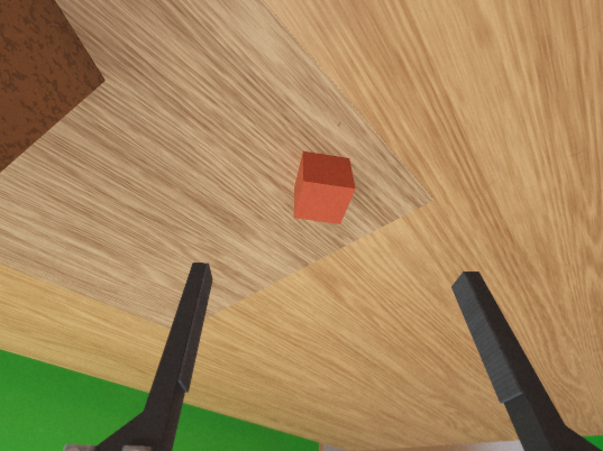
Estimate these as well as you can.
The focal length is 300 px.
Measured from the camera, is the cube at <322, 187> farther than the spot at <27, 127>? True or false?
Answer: True
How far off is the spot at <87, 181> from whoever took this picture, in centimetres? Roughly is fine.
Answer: Its depth is about 17 cm.
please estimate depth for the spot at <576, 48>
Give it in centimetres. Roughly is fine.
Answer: 13 cm from the camera.
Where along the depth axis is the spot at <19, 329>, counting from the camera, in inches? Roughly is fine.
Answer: About 13 in from the camera.
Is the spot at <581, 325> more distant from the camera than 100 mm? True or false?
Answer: True
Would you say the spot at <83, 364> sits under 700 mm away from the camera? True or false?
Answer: True
